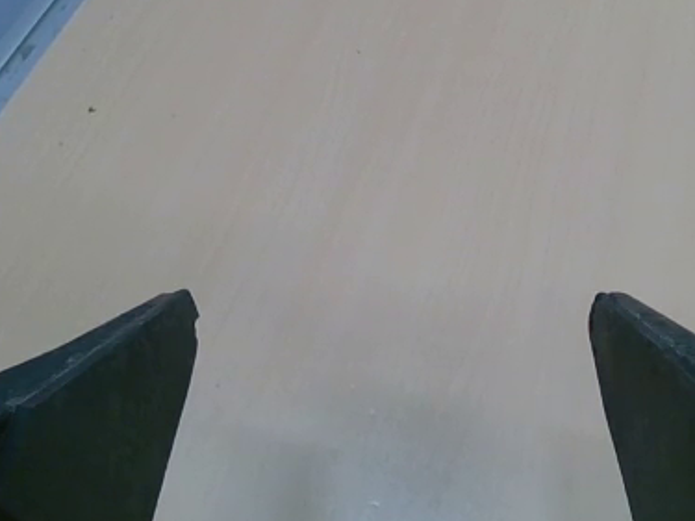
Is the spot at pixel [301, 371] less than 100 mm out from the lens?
no
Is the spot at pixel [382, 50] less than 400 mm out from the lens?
yes
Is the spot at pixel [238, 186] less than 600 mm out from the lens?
yes
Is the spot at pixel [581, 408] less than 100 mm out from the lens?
no
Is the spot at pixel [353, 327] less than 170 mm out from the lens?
no
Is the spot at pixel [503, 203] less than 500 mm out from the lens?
yes
